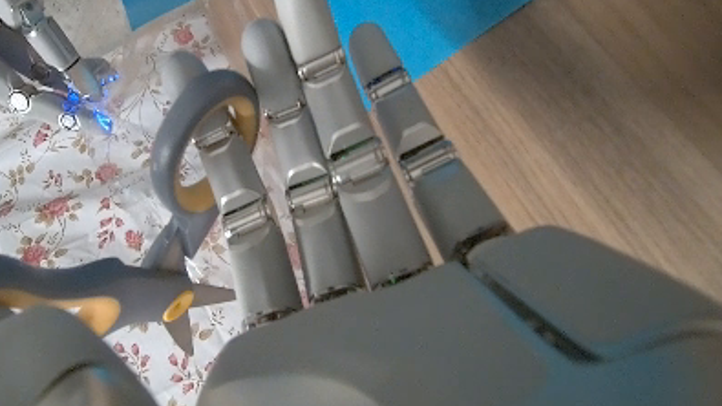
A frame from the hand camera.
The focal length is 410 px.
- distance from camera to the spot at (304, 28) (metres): 0.12
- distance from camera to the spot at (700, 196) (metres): 0.15
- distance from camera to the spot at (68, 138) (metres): 0.81
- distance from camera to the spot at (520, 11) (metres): 0.17
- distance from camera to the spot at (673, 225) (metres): 0.16
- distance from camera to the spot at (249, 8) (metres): 0.51
